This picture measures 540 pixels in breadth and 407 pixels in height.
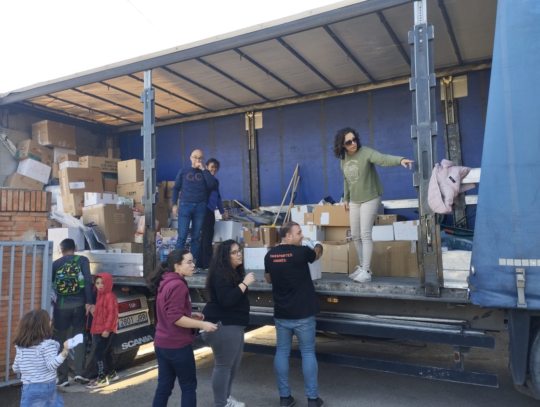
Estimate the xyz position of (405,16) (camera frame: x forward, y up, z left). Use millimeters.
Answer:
(4910, 2132, -1541)

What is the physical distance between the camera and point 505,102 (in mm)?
3076

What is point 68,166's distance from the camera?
8.00 m

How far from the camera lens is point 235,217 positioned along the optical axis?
24.2ft

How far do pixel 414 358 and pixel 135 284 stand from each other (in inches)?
144

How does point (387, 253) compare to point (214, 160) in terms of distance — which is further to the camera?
point (214, 160)

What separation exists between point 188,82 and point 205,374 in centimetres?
425

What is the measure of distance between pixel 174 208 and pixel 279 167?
9.50 feet

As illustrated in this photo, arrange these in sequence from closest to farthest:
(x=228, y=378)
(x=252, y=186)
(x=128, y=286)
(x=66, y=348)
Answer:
(x=66, y=348) < (x=228, y=378) < (x=128, y=286) < (x=252, y=186)

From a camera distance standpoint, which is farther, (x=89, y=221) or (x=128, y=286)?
(x=89, y=221)

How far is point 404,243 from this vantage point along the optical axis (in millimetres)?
4570

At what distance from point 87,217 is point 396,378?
5034 mm

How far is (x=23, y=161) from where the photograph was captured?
7.82 metres

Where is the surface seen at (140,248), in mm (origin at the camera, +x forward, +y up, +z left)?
(6535, -680, 1964)

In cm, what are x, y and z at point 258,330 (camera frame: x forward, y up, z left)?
(783, -231, 21)

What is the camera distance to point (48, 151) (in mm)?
8133

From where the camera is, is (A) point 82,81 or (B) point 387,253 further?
(A) point 82,81

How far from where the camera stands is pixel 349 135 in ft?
14.5

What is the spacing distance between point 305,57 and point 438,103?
227cm

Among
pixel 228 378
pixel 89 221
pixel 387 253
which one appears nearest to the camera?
pixel 228 378

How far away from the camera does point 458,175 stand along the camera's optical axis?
11.1 ft

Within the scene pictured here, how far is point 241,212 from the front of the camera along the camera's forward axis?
25.8 feet

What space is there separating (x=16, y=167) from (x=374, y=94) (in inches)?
257
